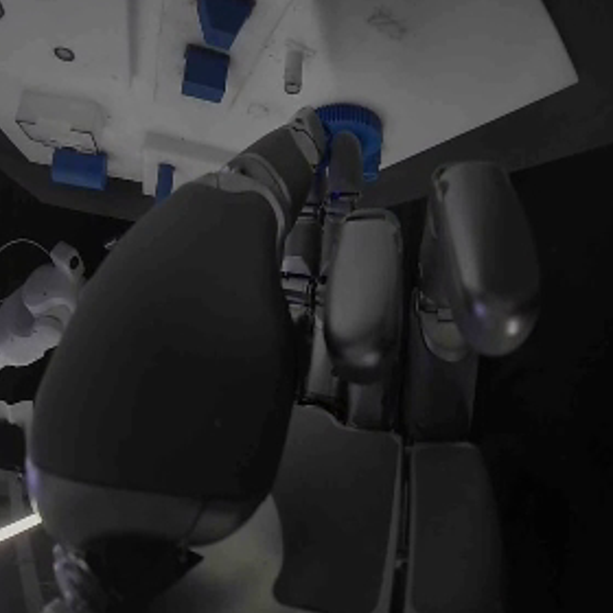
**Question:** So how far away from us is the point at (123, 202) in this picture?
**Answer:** Relative to the camera, the point at (123, 202) sits at a depth of 18.8 inches.

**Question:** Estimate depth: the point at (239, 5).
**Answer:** From where the picture was taken, the point at (239, 5) is about 3.4 inches away.

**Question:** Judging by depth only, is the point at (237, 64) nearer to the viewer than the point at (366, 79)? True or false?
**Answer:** true

